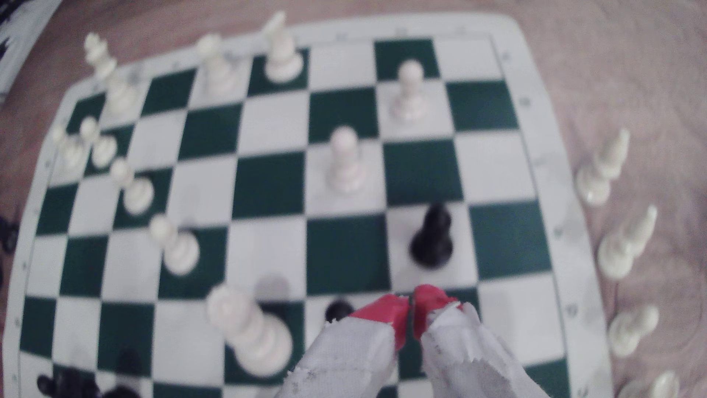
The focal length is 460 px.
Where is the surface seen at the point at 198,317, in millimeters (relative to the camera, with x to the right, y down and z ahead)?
(-77, 49, 184)

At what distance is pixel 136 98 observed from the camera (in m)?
0.251

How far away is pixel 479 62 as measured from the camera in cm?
24.2

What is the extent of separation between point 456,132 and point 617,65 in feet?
0.439

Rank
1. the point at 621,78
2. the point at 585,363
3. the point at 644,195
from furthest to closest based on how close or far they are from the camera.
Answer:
the point at 621,78 > the point at 644,195 > the point at 585,363

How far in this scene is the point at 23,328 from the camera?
18.0 cm

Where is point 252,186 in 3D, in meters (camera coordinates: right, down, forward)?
(-0.057, -0.010, 0.213)

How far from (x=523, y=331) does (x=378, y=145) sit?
111mm

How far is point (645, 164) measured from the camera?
0.207 meters

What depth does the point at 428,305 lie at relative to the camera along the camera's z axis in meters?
0.099

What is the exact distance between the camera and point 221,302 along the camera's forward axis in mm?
137

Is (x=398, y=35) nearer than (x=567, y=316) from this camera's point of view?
No

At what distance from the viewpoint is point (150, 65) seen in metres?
0.266

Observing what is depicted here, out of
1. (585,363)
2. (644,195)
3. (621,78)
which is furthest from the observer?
(621,78)

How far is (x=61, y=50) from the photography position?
305 mm

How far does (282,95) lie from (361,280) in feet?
0.373

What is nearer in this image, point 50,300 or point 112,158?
point 50,300

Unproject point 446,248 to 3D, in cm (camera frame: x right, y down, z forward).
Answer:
(3.1, 1.7, 18.4)

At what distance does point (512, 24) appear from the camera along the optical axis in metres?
0.257

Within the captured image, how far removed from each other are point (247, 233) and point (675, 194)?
0.743 feet

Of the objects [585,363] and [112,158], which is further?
[112,158]

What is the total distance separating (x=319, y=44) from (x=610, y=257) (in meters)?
0.200

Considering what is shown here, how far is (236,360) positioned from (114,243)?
0.095 m
